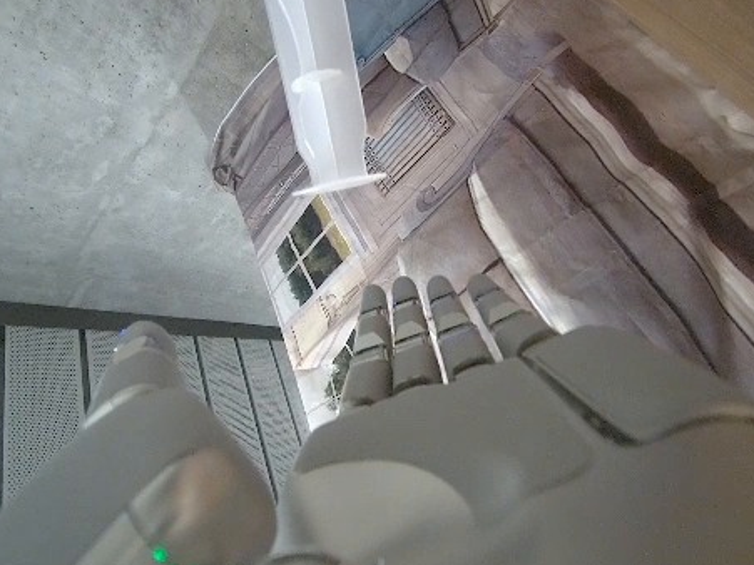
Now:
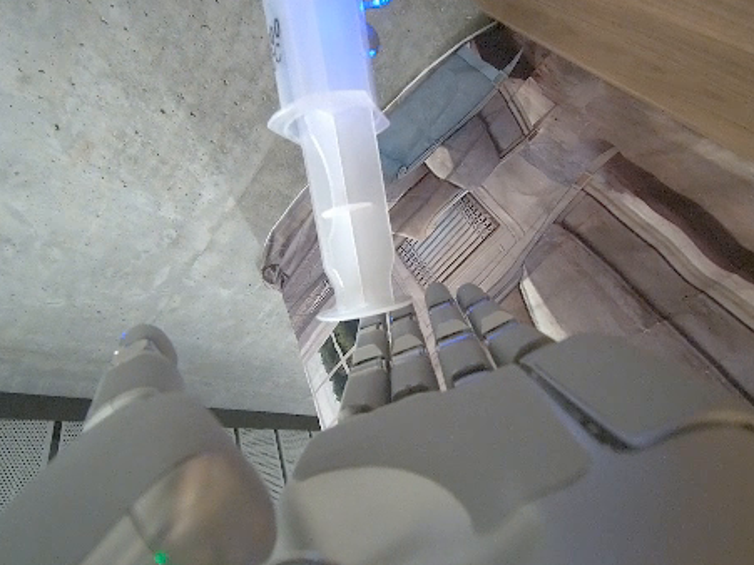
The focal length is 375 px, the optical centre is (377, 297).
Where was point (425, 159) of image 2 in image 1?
[384, 50]
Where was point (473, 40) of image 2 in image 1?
out of view
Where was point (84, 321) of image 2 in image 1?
[15, 219]
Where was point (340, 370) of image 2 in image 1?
[298, 270]
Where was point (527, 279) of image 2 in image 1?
[475, 174]
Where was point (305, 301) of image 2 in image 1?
[260, 204]
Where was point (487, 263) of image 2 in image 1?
[440, 161]
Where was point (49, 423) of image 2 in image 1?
out of view
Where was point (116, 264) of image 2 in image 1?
[45, 154]
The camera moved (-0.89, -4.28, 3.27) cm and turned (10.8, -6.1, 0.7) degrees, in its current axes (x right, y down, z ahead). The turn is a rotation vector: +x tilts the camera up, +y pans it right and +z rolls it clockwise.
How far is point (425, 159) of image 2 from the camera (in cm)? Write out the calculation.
Match in image 1: (384, 50)
Lens distortion: small, but non-square pixels can throw off triangulation
Depth by eye: about 85.5 cm
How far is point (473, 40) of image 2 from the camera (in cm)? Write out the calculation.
Match in image 1: out of view, so can't triangulate
Depth by eye: about 78.8 cm
